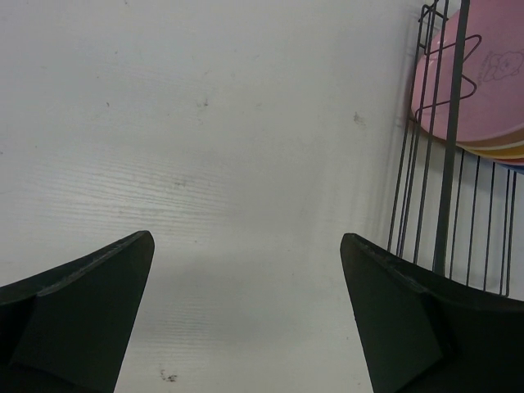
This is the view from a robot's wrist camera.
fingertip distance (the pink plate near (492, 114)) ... 35 centimeters
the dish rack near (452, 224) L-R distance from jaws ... 27 centimeters right
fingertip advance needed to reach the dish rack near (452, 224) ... 17 centimeters
